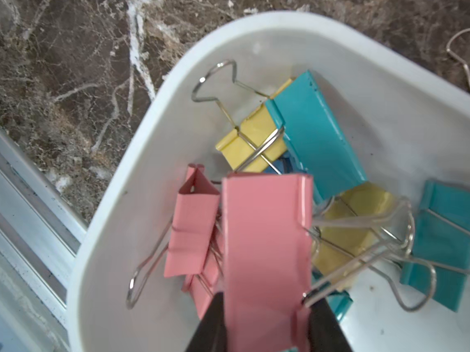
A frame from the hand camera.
<question>Moving right, would the teal clip at <319, 149> be retreating from the gripper?
Options: Yes | No</question>
<answer>Yes</answer>
<question>The location of the yellow clip at <256, 127>: how do I move the pink clip at <267, 300> there, using the camera's left/right, up/down and forward/back?
Options: left: 0.5 centimetres, up: 5.1 centimetres and forward: 5.9 centimetres | left: 0.5 centimetres, down: 5.1 centimetres and forward: 5.9 centimetres</question>
<answer>left: 0.5 centimetres, up: 5.1 centimetres and forward: 5.9 centimetres</answer>
<question>In comparison to the pink clip at <267, 300>, how is the teal clip at <319, 149> placed relative to the camera: closer or farther?
Options: farther | closer</question>
<answer>farther</answer>
<question>With the pink clip at <267, 300> as the fixed target, is the teal clip at <319, 149> moved down or up in the image?
Options: down | up</question>
<answer>down</answer>
